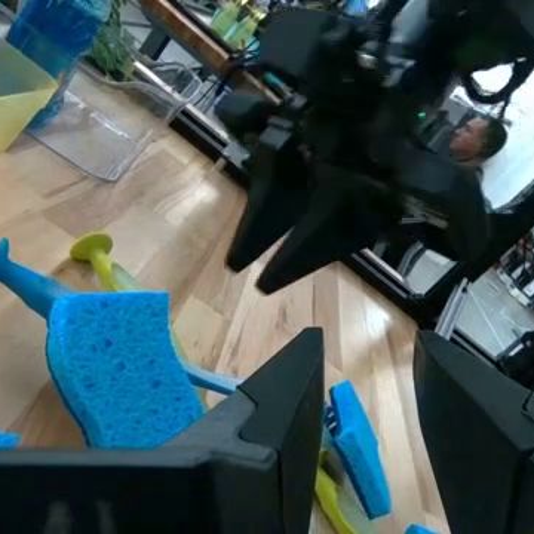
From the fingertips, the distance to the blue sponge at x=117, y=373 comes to 7 inches.
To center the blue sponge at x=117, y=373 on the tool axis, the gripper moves 5 inches to the left and 3 inches down.
